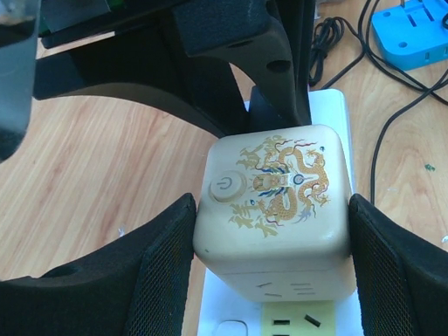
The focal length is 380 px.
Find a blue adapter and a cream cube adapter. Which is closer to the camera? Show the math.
Blue adapter: at (416, 43), depth ≈ 25.9 cm
Cream cube adapter: at (272, 222), depth ≈ 13.1 cm
Depths: 13.1 < 25.9
Answer: cream cube adapter
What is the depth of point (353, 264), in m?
0.133
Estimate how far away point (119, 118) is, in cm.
32.7
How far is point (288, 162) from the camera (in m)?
0.144
